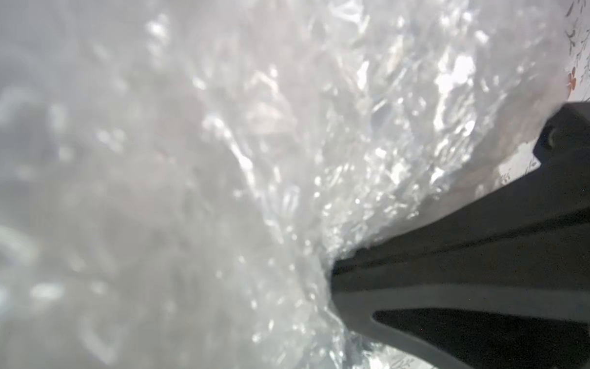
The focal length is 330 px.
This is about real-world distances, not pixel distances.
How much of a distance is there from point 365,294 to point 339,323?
2.3cm

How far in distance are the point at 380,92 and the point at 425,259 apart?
0.04m

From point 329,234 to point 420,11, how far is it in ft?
0.19

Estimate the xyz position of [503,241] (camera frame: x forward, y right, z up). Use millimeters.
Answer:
(84, 52, -14)

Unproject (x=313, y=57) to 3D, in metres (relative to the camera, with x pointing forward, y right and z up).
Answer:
(0.071, 0.004, 0.025)

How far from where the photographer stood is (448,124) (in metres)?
0.10

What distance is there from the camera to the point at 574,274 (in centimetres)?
7.4

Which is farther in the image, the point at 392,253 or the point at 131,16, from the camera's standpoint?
the point at 392,253

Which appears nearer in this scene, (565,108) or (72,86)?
(72,86)

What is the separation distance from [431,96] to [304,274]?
5.6 cm

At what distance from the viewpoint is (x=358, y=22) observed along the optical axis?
76 millimetres

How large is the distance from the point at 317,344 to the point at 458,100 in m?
0.08

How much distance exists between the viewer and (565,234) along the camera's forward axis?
3.21 inches

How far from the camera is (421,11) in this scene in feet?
0.27

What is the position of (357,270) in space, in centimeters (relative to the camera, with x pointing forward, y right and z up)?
(9.3, 1.7, -2.3)

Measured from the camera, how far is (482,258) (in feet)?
0.27

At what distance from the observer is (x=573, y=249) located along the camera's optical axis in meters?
0.08

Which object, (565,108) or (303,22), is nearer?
(303,22)

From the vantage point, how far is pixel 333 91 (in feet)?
0.25

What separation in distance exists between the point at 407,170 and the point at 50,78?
3.29 inches

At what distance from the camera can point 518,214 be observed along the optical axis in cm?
8.7
